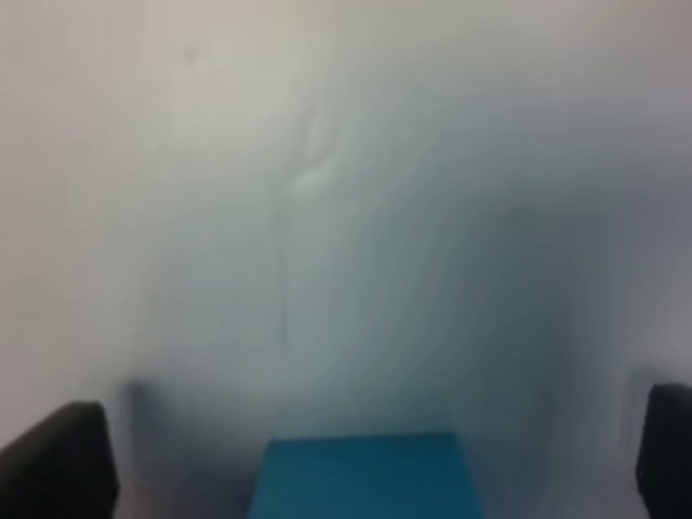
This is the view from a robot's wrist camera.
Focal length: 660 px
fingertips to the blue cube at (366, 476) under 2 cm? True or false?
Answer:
true
